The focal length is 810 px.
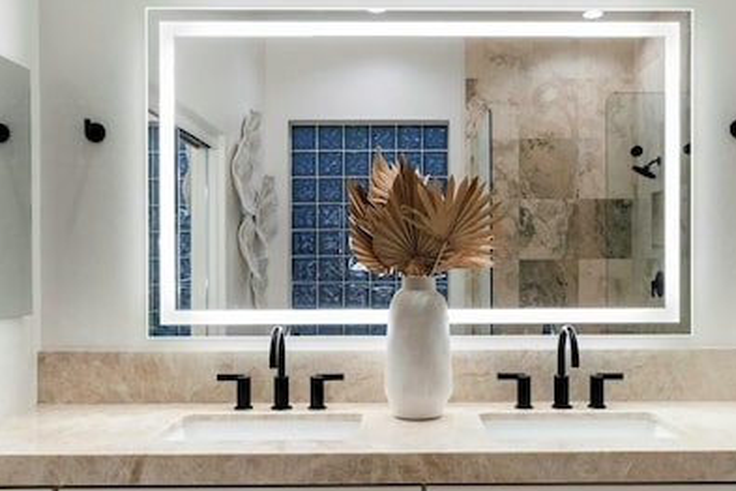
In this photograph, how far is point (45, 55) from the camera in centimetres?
229

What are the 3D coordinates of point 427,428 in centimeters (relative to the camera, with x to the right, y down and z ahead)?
(14, 43, 188)

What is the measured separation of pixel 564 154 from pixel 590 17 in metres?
0.38

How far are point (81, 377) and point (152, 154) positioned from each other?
64 centimetres

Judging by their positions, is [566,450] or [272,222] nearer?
[566,450]

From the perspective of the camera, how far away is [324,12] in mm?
2262

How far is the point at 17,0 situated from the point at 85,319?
850mm

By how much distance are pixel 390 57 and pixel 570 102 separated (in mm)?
512

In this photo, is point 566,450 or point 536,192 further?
point 536,192

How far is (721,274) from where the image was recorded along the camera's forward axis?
7.17ft

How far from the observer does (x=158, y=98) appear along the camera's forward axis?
228cm

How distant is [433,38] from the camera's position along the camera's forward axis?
7.41ft

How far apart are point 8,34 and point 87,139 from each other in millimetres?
316

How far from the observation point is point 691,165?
86.4 inches

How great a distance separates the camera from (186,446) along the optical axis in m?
1.69

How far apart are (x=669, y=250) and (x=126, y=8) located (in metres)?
1.64

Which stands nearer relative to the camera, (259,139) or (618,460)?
(618,460)

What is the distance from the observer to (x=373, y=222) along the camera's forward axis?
204 cm

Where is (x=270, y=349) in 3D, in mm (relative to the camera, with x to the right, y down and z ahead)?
(-252, 271, 2123)

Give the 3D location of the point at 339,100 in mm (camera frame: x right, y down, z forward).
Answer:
(-75, -398, 2257)

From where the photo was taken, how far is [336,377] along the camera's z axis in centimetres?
210
